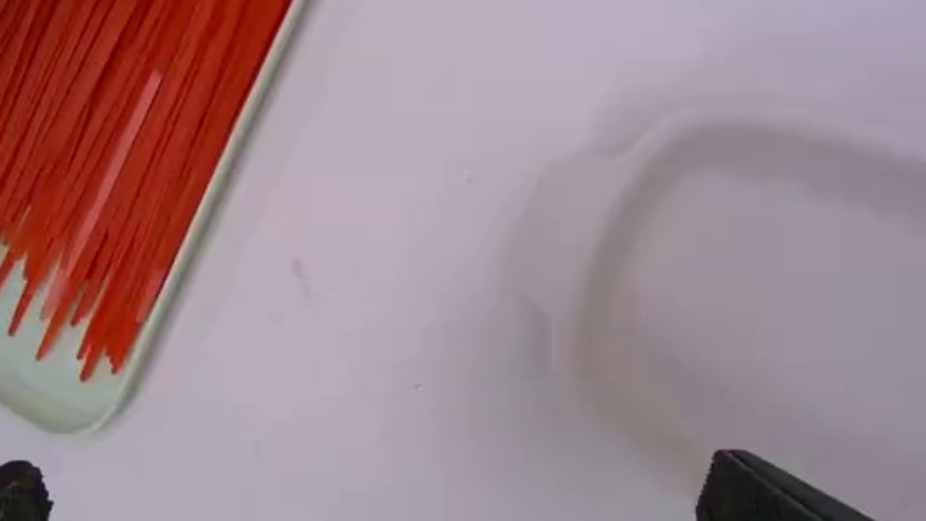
The horizontal offset in the image from the tool tip to the translucent white plastic tub @ [754, 272] is 151 millimetres to the right.
